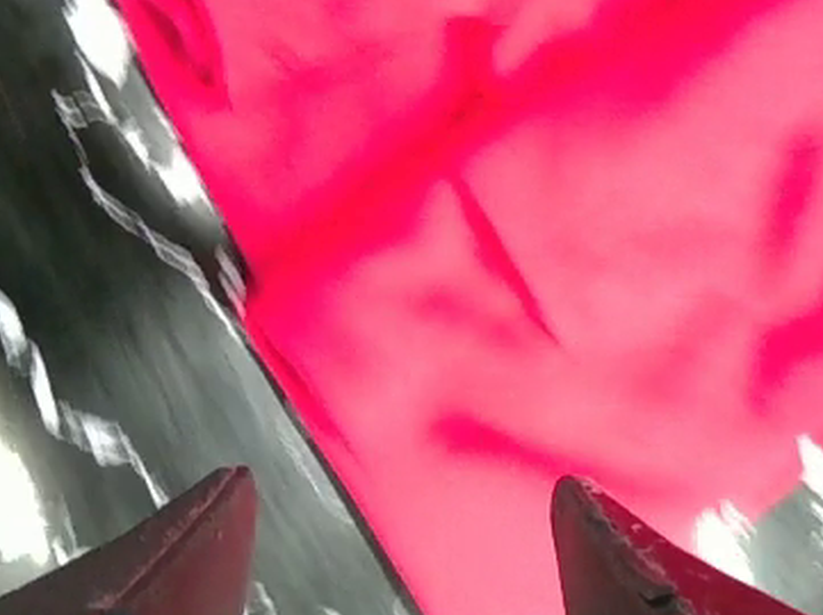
fingertips to the shirt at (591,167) under 7cm? No
